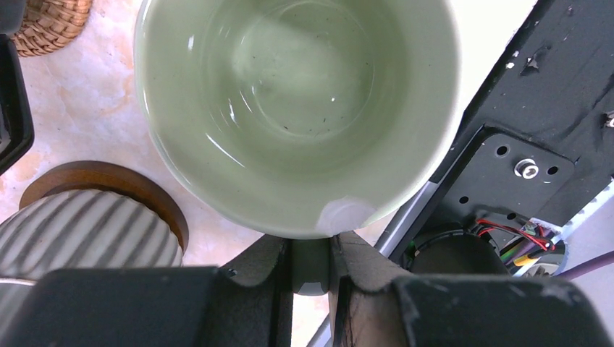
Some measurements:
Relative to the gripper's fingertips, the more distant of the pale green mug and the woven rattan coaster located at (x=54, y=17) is the woven rattan coaster.
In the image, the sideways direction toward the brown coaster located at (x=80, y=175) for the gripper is left.
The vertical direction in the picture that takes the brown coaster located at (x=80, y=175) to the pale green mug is up.
